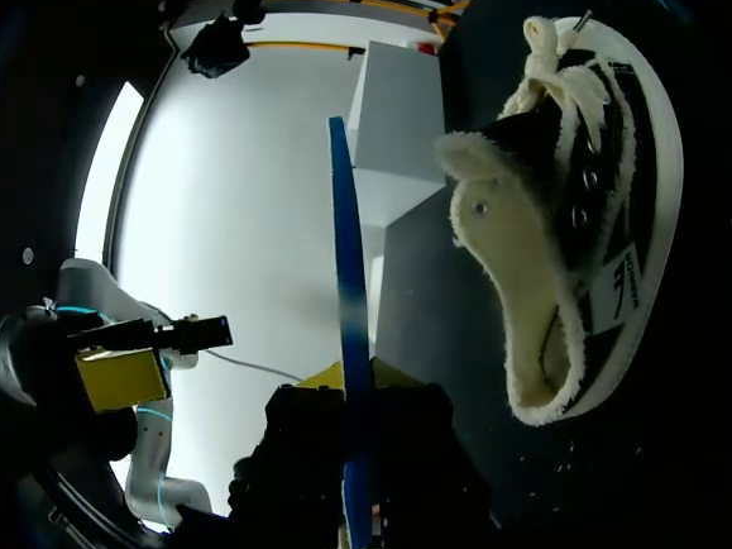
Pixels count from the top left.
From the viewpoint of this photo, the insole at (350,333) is eight centimetres away.
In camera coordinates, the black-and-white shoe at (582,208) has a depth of seven centimetres.
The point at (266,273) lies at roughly one hundred forty-one centimetres from the camera.
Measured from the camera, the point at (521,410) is thirteen centimetres away.
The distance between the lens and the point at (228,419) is one hundred thirty-five centimetres.
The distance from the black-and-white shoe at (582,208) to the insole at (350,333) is nine centimetres.
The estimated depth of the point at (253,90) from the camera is one hundred forty centimetres.
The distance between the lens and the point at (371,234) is one hundred fifty-six centimetres.
